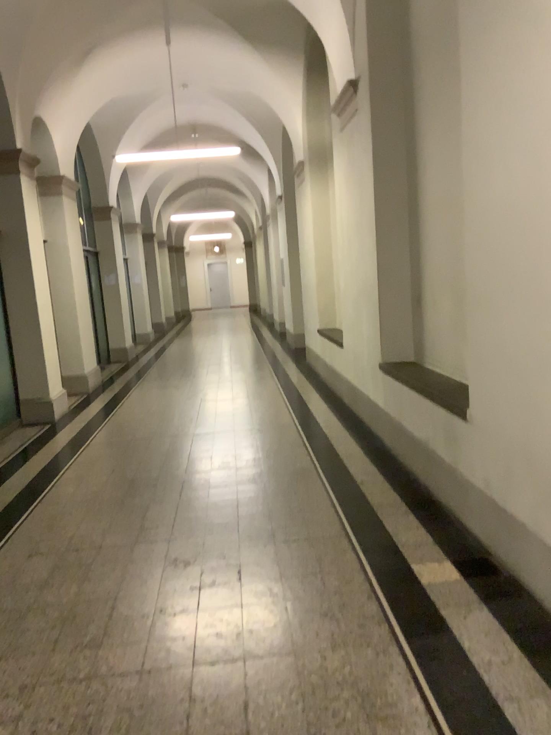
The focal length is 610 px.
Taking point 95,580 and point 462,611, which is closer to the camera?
point 462,611

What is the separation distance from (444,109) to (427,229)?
0.90 meters

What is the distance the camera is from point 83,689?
7.46 ft

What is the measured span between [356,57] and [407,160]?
100cm

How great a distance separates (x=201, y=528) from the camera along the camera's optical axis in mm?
3658

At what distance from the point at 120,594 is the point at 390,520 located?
5.19ft

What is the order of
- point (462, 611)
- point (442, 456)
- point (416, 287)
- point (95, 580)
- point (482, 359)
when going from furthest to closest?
point (416, 287) → point (442, 456) → point (95, 580) → point (482, 359) → point (462, 611)

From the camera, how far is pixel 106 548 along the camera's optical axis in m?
3.48

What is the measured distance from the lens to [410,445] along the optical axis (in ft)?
14.3

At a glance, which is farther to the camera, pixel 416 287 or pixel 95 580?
pixel 416 287

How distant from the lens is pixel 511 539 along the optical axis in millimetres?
2822

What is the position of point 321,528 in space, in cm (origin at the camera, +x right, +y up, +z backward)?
(27, -98, -355)

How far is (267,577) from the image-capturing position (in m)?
3.01

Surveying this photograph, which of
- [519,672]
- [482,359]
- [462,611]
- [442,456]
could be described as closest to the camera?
[519,672]

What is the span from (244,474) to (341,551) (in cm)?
153

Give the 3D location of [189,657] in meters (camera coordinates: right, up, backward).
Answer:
(-0.34, -1.18, -2.41)

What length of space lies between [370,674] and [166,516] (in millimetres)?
1962

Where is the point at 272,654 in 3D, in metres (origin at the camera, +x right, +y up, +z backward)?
(-0.01, -1.15, -2.38)

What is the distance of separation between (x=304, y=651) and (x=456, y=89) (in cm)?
297

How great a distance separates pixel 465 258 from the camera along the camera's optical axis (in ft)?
10.1

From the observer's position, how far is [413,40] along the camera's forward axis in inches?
171

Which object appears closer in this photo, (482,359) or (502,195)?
(502,195)

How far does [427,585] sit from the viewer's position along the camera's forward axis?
2.81m
